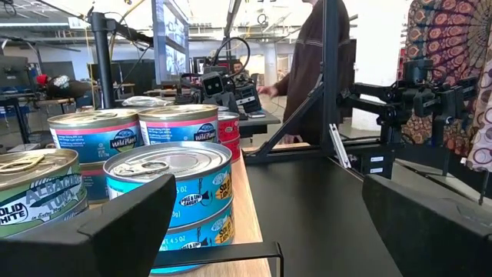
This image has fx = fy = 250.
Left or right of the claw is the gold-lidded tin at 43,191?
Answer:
With respect to the fingers, the gold-lidded tin at 43,191 is located on the left.
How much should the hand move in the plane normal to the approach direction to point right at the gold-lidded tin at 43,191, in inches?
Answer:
Aligning the claw with the gold-lidded tin at 43,191 in the end effector's frame takes 5.5 in to the left and 1.1 in down.
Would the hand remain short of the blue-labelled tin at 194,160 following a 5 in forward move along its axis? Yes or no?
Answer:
No.
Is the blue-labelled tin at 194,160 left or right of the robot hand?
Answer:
With the gripper as reference, the blue-labelled tin at 194,160 sits to the left.
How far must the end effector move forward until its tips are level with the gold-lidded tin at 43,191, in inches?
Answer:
Moving straight along its axis, the tool tip reaches the level of the gold-lidded tin at 43,191 after 1.6 in.
